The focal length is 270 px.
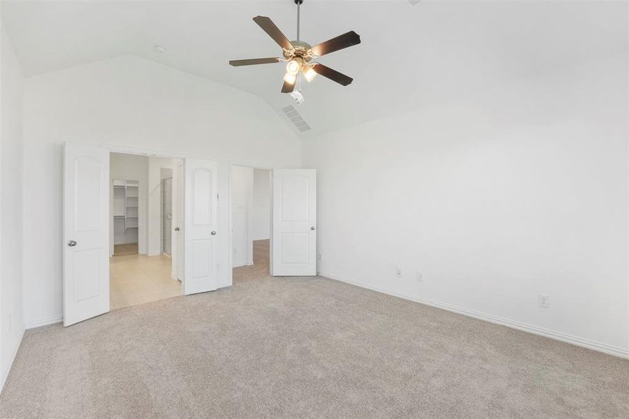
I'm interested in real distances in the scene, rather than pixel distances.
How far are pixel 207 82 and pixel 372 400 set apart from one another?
4709 mm

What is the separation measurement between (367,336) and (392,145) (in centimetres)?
275

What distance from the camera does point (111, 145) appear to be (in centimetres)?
352

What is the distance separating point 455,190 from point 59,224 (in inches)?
190

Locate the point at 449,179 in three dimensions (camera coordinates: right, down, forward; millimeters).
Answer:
(1782, -392, 3627)

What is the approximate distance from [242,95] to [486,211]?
4.20m

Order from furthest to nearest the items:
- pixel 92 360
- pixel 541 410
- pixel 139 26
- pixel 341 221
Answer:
1. pixel 341 221
2. pixel 139 26
3. pixel 92 360
4. pixel 541 410

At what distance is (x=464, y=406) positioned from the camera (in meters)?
1.88

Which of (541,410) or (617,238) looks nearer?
(541,410)

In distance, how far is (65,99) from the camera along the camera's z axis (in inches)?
127

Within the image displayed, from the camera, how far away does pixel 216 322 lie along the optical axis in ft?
10.5

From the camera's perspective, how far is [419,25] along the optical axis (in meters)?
2.73

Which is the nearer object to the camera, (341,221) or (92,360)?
(92,360)

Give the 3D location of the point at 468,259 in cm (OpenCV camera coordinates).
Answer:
(195, 63, 347)

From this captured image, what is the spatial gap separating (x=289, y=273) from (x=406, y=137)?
3.14 m

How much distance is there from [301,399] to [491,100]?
3.67 meters

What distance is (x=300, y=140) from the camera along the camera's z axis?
18.8ft

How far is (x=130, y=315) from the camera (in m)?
3.32

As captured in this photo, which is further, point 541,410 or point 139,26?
point 139,26

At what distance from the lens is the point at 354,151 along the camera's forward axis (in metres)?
4.74

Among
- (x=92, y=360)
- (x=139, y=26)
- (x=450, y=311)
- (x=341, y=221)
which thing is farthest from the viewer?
(x=341, y=221)

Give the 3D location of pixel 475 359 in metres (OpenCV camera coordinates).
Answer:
(1.45, 1.35, 2.46)

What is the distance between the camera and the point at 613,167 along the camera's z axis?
8.43 feet
